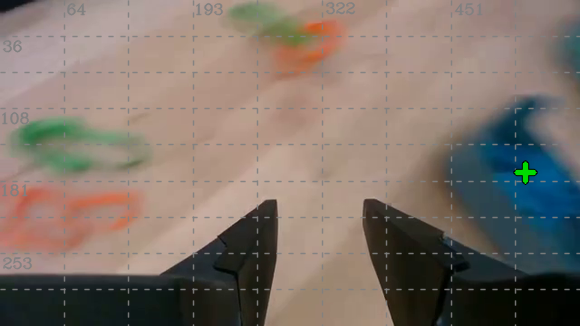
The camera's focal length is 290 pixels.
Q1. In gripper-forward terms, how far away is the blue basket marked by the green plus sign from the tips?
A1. ~0.140 m

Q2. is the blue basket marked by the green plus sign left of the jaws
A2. nope

